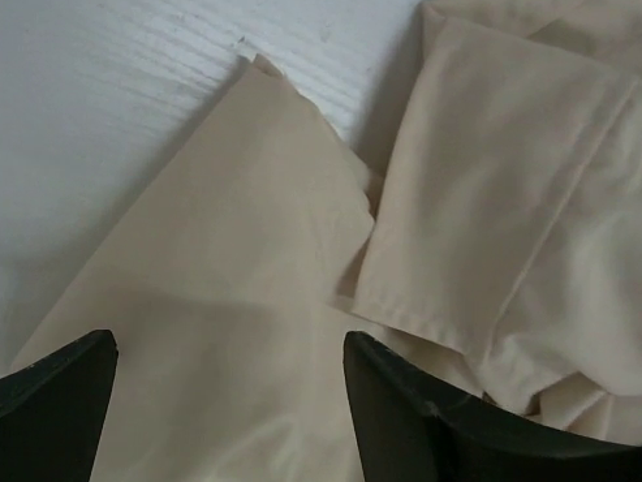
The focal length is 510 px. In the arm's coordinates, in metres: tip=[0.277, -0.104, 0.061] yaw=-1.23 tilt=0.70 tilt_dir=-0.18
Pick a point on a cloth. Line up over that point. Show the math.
Cloth: pixel (508, 261)
Where the gripper would land: (208, 314)
Error right in the image ≈ 0.106 m
Error up in the image ≈ 0.013 m
Image right, in the arm's axes = (cos(yaw), sin(yaw)) = (cos(-1.23), sin(-1.23)) = (0.334, -0.942)
Image up, in the arm's axes = (-sin(yaw), cos(yaw)) = (0.942, 0.334)
Move = error right × image right + error up × image up = 0.106 × (0.334, -0.942) + 0.013 × (0.942, 0.334) = (0.048, -0.096) m
Goal = tip + move = (0.277, -0.104) + (0.048, -0.096) = (0.325, -0.200) m
Distance to move = √(0.048² + (-0.096)²) = 0.107 m
Lined up already (within 0.02 m)? 0.107 ≥ 0.02, so no
